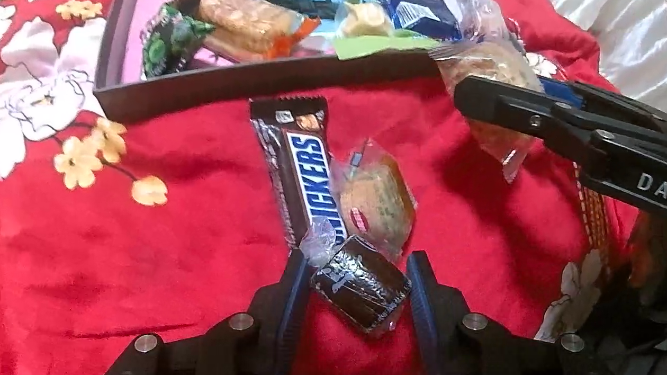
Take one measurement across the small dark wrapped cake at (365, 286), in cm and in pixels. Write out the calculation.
Real span ≈ 2.6 cm
Opposite edges: (340, 315), (388, 260)
Span in the image = √((388 - 340)² + (315 - 260)²) = 73 px
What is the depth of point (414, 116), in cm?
19.6
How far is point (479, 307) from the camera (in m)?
0.154
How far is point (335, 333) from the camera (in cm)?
12.9
